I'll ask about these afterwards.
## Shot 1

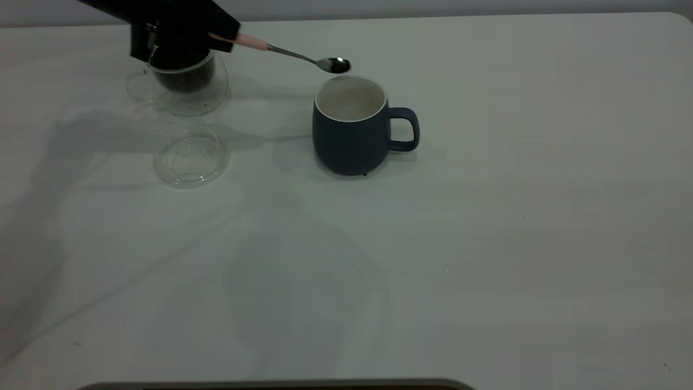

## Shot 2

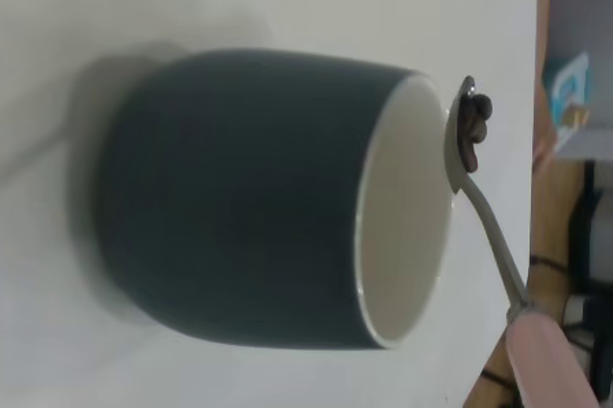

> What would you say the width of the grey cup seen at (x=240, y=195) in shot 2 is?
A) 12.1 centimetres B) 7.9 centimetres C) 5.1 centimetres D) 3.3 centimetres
A)
